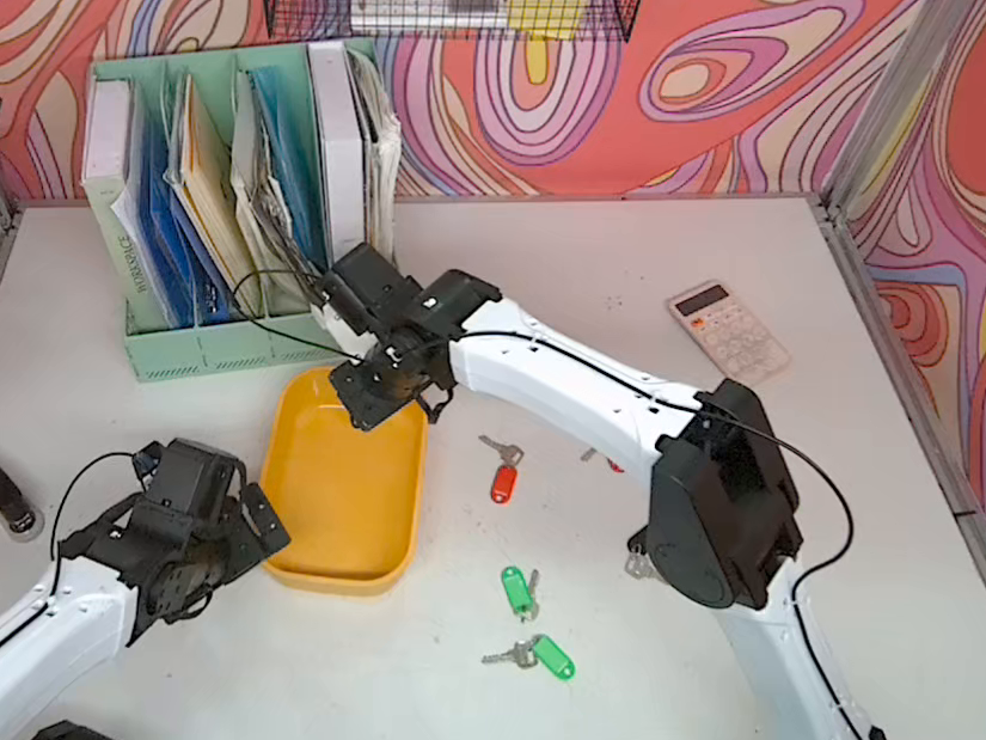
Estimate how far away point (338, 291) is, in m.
0.747
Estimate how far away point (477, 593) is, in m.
0.887
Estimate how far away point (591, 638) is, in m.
0.853
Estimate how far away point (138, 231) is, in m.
0.905
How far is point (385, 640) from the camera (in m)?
0.863
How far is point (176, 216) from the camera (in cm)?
91.9
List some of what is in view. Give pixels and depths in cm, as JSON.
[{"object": "key with long green tag", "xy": [521, 589], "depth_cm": 88.9}, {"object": "key with green square-ish tag", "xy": [540, 649], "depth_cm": 84.7}, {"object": "pink calculator", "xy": [717, 312], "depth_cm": 108.8}]
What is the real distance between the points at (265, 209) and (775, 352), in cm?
63.4
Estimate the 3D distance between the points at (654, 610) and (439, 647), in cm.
21.9
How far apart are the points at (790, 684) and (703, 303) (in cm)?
56.8
